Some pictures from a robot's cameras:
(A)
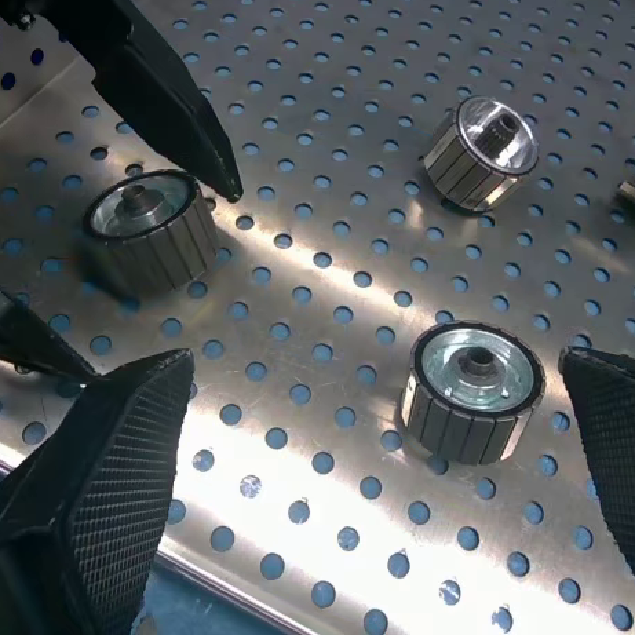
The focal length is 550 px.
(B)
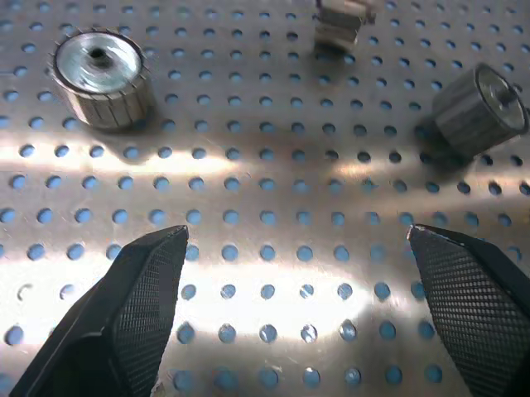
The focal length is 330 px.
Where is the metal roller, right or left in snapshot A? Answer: right
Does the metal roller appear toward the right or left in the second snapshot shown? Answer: left
